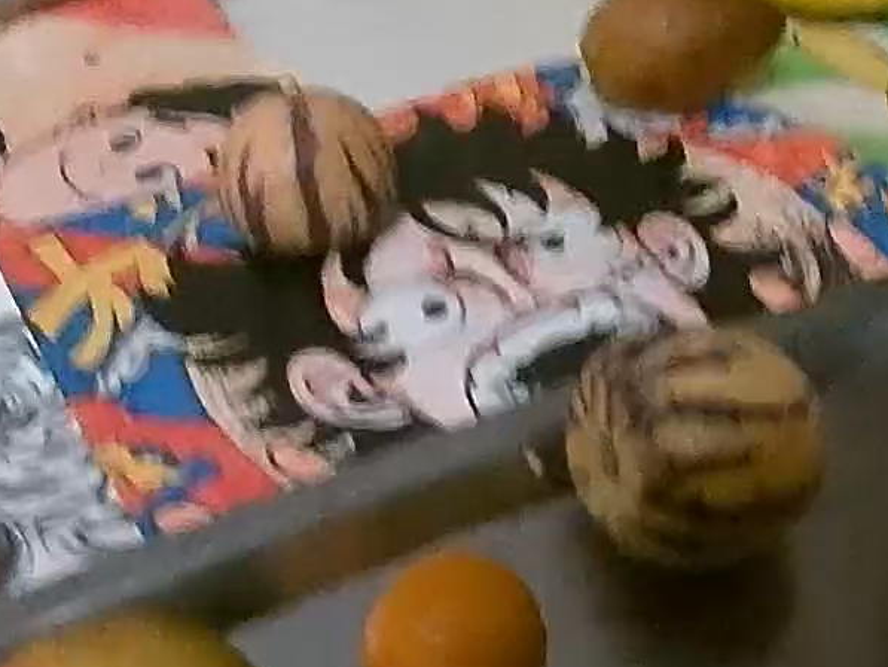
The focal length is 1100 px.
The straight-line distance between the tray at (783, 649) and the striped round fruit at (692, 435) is 53 millimetres.
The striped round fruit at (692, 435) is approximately 51 millimetres in width.
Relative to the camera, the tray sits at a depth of 222 millimetres.
